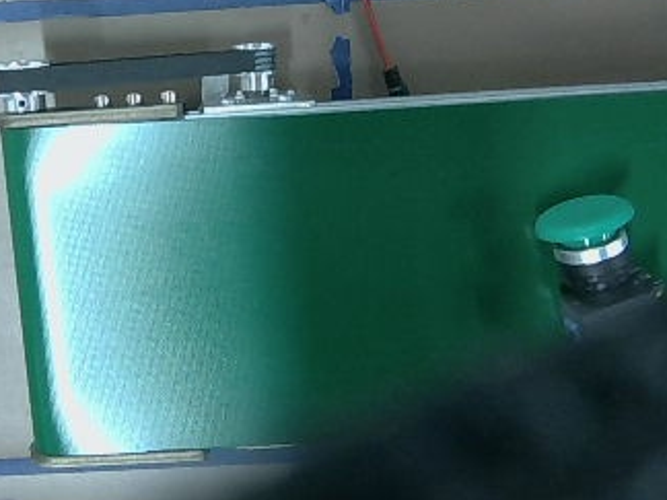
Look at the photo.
distance from camera to the spot at (x=585, y=496)?
(a) 9.4 in
(b) 14.4 in
=> (a) 9.4 in
Quick check: how far is the spot at (x=478, y=217) from the spot at (x=184, y=89)?
(a) 17.3 in
(b) 8.0 in
(c) 11.8 in
(d) 5.5 in
=> (d) 5.5 in
Measure the straight-line distance from the spot at (x=585, y=496) to the spot at (x=202, y=258).
(a) 15.2 in
(b) 8.5 in
(c) 4.7 in
(d) 2.6 in
=> (b) 8.5 in
Estimate, in the real 3D scene, the distance from the spot at (x=437, y=66) to the spot at (x=145, y=140).
(a) 6.1 in
(b) 12.6 in
=> (a) 6.1 in
